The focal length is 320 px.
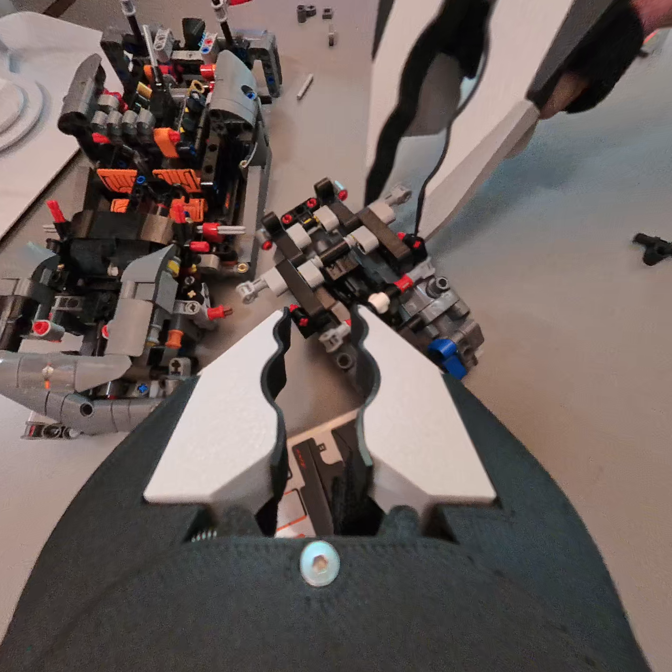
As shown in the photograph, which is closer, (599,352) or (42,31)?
(599,352)

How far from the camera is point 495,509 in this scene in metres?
0.06

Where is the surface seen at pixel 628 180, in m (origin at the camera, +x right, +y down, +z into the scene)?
(0.180, -0.095, 0.209)

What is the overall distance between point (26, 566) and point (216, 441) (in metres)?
0.17

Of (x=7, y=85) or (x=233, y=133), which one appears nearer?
(x=233, y=133)

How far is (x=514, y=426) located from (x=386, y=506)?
12.0 cm

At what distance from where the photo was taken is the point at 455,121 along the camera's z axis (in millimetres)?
131

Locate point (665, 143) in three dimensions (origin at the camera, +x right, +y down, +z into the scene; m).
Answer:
(0.209, -0.122, 0.217)

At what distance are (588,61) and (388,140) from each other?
0.07m

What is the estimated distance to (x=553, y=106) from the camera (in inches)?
5.28

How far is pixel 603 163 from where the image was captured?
21.3 cm

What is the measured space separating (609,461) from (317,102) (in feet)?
0.93

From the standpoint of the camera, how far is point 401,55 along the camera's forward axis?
14.0 cm

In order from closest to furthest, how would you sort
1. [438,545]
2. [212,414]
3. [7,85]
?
[438,545] → [212,414] → [7,85]

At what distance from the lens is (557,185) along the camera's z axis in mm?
209

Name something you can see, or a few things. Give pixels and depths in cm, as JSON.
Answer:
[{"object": "large lego car chassis", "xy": [140, 209], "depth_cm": 16.8}, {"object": "table", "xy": [558, 374], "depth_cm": 17.0}, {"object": "small black-and-grey lego module", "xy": [357, 259], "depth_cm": 16.1}]

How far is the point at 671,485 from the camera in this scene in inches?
6.00

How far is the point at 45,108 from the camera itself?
238 mm
